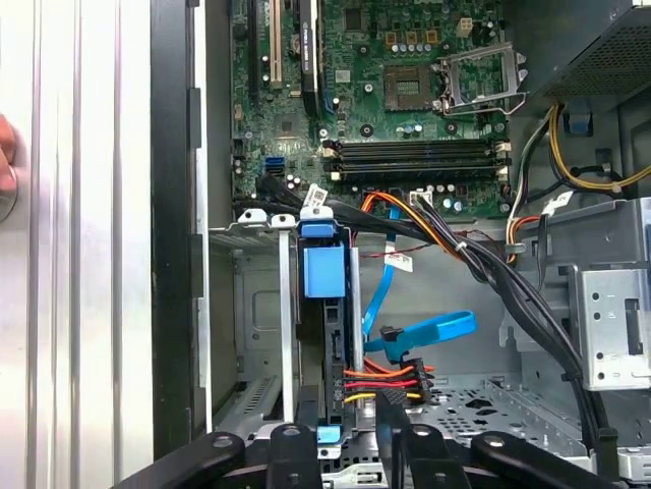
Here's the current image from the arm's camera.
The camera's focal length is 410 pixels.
Q1. Any idea how far pixel (222,83) is from pixel (84,31), in millimeters? Answer in a sentence.
A1. That's roughly 178 mm.

Q2. Report the depth value at pixel (222,83). (in millimeters) Tell me briefly.
A2. About 332 mm.

Q3. Of the two, pixel (84,31) and pixel (163,46), which is closest to the camera? Tell me briefly.
A3. Closer: pixel (163,46)

Q4. What's the difference between how far pixel (89,370) is and how far pixel (232,423) is from the camera, in millimeters? Tell me briefly.
A4. Around 132 mm, I think.

